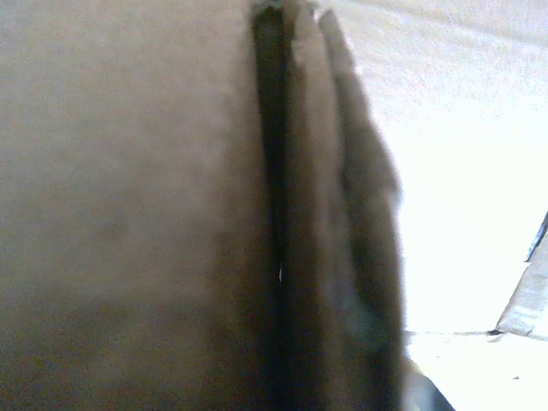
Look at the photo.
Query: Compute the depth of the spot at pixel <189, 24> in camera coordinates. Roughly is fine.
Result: 5 inches
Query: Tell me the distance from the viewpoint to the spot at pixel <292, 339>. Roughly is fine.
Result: 3 inches
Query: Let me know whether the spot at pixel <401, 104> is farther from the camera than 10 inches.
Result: no
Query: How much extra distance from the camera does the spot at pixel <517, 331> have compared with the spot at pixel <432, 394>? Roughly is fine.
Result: 6 inches
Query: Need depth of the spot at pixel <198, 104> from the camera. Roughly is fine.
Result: 5 inches
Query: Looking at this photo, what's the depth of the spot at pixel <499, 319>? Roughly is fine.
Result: 8 inches
